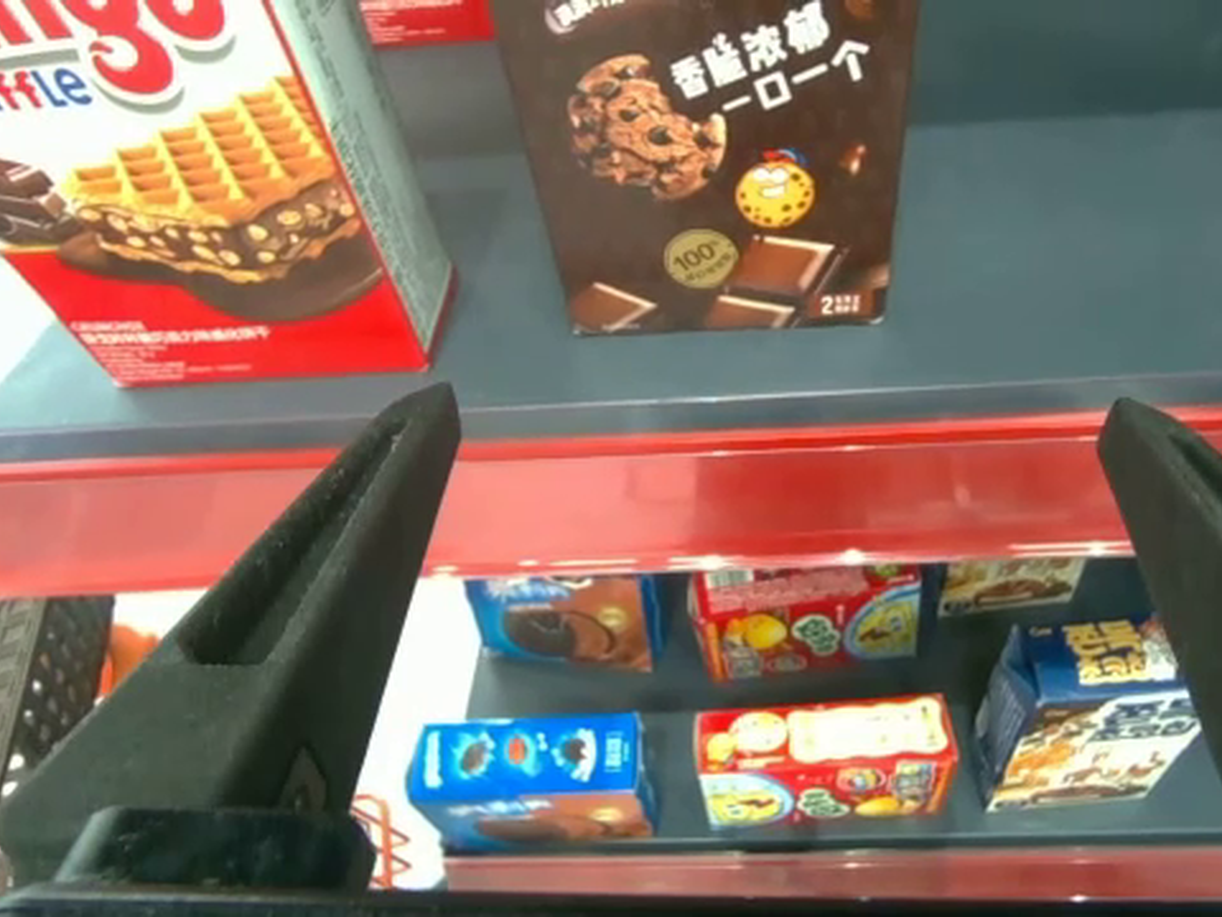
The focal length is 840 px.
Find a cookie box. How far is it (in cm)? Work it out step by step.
Position in the image: (818, 762)
Edge pixels: (699, 771), (956, 752)
Size in the image = sqrt((956 - 699)^2 + (771 - 752)^2) = 258 px
True size ≈ 14.8 cm
Distance = focal length * true size / size in the image = 840 * 14.8 / 258 = 48.2 cm
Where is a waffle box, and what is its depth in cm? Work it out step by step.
Position in the image: (709, 110)
Edge pixels: (533, 166), (899, 166)
Size in the image = 899 - 533 = 366 px
True size ≈ 8.7 cm
Distance = focal length * true size / size in the image = 840 * 8.7 / 366 = 20.0 cm
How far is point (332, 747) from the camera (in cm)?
8.7
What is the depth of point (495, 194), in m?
0.29
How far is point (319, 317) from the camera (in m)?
0.22
